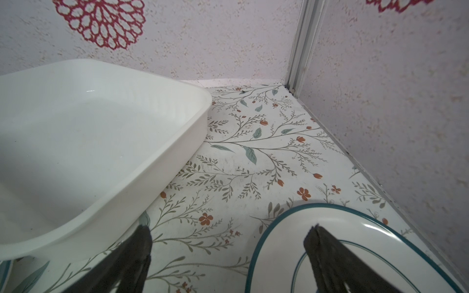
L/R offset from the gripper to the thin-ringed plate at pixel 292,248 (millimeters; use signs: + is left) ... -60
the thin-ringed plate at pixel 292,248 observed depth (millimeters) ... 168
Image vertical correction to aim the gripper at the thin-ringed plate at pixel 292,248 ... down
